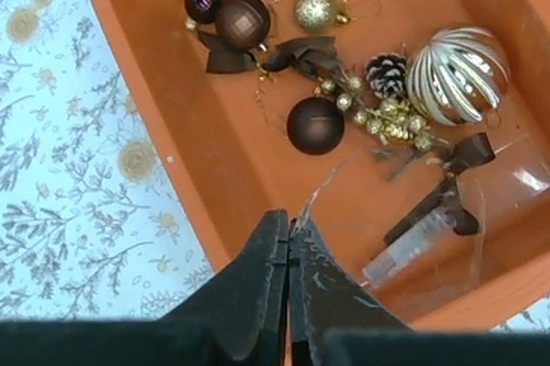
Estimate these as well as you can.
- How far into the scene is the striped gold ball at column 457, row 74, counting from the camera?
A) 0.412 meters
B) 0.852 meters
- A
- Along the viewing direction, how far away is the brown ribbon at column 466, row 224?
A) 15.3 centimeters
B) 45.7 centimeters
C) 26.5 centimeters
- B
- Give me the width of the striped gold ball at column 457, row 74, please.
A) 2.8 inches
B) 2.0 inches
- A
